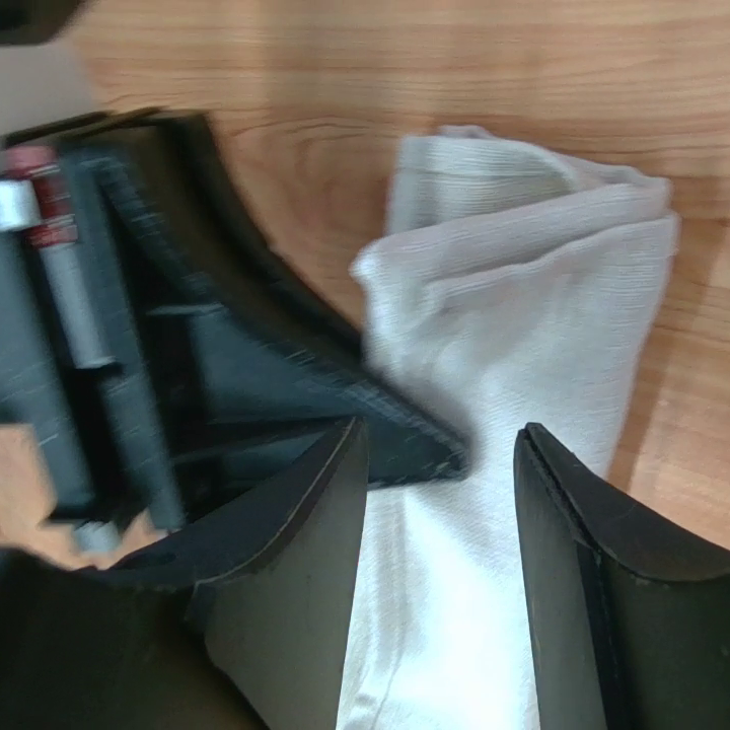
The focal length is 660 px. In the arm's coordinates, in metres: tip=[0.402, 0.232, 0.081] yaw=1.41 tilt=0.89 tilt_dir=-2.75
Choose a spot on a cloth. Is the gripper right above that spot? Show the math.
Cloth: pixel (513, 272)
Going straight down, the gripper lands at: (519, 404)
Gap right in the picture ~ 0.002 m
Gap up in the picture ~ 0.037 m
Picture right, in the arm's axes = (cos(yaw), sin(yaw)) = (cos(1.41), sin(1.41)) = (0.160, 0.987)
Picture up, in the arm's axes = (-sin(yaw), cos(yaw)) = (-0.987, 0.160)
Move = gap right * picture right + gap up * picture up = 0.002 * (0.160, 0.987) + 0.037 * (-0.987, 0.160) = (-0.036, 0.008) m
Goal = tip + move = (0.402, 0.232) + (-0.036, 0.008) = (0.366, 0.240) m
Distance to move = sqrt((-0.036)**2 + 0.008**2) = 0.037 m
Lined up (within 0.02 m)? 0.037 >= 0.02, so no
